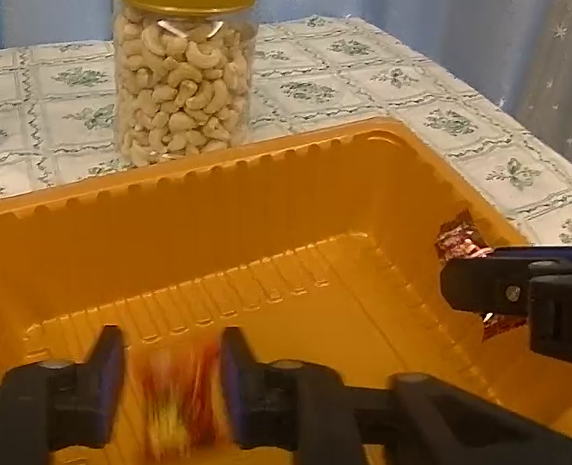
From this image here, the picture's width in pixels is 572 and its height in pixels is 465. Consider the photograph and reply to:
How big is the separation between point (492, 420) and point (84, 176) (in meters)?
0.35

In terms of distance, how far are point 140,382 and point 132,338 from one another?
0.03 meters

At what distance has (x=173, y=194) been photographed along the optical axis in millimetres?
279

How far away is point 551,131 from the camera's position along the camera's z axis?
4.028 ft

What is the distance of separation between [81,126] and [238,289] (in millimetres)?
212

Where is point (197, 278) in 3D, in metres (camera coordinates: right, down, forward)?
(-0.049, 0.026, 0.312)

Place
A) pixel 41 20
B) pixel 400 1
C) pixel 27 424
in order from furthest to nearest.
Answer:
1. pixel 400 1
2. pixel 41 20
3. pixel 27 424

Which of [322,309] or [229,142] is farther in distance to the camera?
[229,142]

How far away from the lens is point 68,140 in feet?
1.34

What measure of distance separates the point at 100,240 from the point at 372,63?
0.41 m

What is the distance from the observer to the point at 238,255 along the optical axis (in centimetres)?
32.1

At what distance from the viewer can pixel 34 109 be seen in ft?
1.43

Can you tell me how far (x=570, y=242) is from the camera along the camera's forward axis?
395 millimetres

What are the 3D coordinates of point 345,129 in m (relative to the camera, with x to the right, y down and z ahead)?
(0.036, -0.059, 0.328)

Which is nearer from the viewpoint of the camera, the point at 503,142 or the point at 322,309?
the point at 322,309

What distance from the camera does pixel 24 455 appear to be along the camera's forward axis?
6.7 centimetres

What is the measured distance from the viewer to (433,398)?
0.306 ft

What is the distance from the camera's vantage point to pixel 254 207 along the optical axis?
1.019 feet

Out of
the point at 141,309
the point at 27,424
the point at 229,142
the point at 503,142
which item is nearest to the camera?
the point at 27,424

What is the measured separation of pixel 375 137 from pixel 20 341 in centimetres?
23.0

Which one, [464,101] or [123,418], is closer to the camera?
[123,418]

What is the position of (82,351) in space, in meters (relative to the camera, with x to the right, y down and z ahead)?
(-0.099, 0.060, 0.265)
